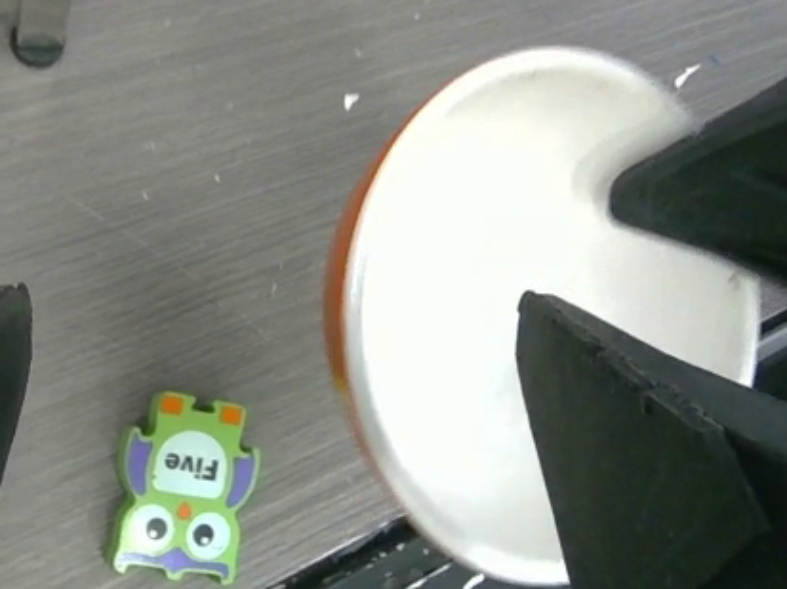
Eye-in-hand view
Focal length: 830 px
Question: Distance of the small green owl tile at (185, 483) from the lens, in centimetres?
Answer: It's 32.2 centimetres away.

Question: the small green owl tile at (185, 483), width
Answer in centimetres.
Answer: It's about 5.2 centimetres across.

